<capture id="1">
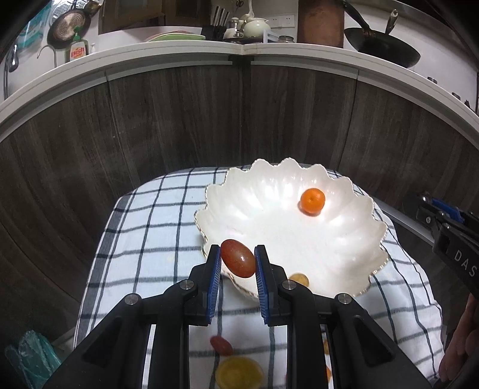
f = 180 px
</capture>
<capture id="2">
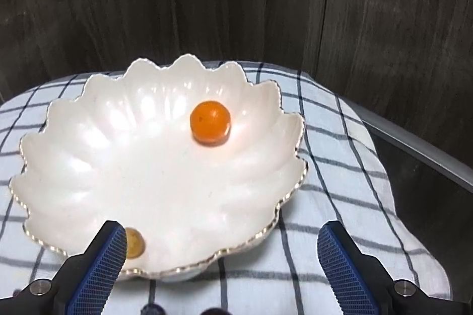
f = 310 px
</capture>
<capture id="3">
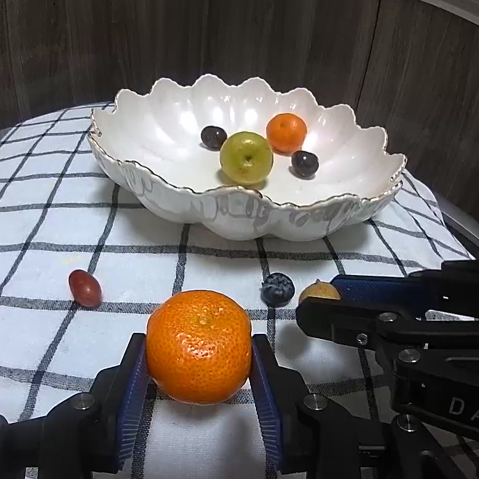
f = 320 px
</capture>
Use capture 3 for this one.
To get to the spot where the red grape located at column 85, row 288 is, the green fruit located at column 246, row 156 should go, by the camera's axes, 10.9 cm left, 10.5 cm down and 7.0 cm back.
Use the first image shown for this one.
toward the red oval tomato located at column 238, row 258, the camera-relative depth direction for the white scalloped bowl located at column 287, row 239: closer
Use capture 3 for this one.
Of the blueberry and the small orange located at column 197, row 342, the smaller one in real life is the blueberry.
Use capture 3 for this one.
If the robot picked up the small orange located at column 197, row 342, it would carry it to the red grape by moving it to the left in the frame.
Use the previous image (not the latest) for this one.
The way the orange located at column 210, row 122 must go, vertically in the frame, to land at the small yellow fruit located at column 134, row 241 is down.
